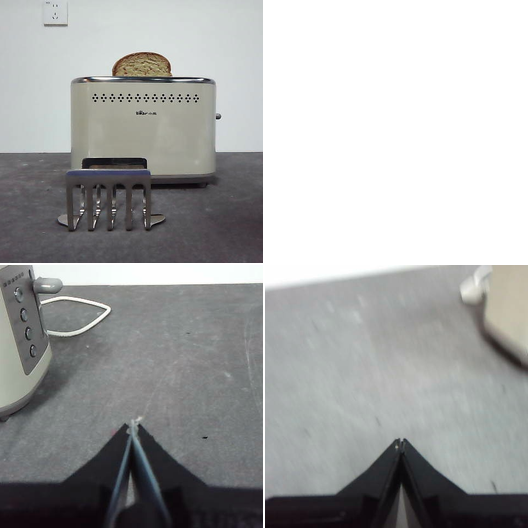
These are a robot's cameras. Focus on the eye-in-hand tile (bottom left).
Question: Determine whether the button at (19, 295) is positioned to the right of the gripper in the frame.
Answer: no

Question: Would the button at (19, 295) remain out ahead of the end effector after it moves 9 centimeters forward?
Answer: yes

